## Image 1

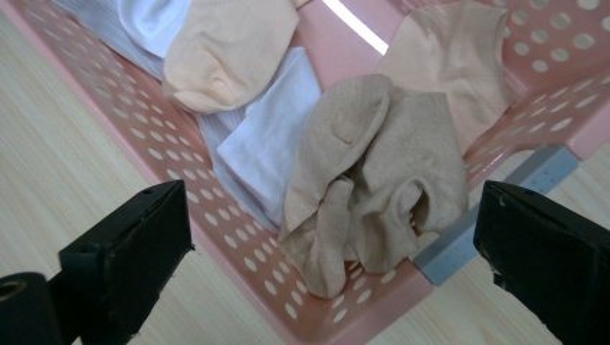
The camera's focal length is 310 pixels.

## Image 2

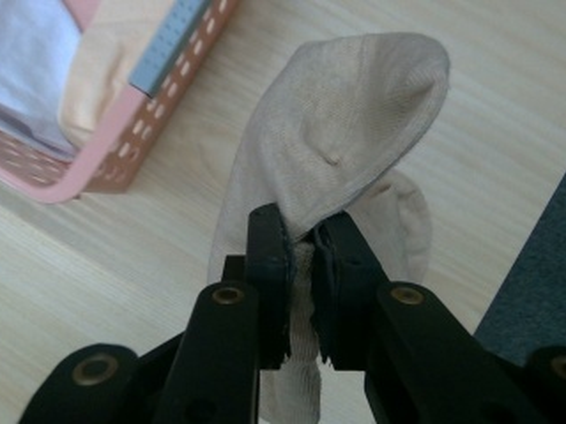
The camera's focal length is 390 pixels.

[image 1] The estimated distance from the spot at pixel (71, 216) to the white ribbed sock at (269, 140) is seventeen centimetres.
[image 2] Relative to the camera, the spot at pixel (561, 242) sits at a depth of eighty-eight centimetres.
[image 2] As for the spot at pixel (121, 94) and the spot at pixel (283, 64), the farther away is the spot at pixel (283, 64).
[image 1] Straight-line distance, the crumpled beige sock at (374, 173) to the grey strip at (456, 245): five centimetres.
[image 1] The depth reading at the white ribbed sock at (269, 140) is twenty centimetres.
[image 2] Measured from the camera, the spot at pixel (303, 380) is ten centimetres away.
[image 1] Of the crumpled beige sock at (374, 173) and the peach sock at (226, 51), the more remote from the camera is the peach sock.
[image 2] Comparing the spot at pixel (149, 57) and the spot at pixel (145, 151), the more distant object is the spot at pixel (145, 151).
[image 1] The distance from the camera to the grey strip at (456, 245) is thirteen centimetres.
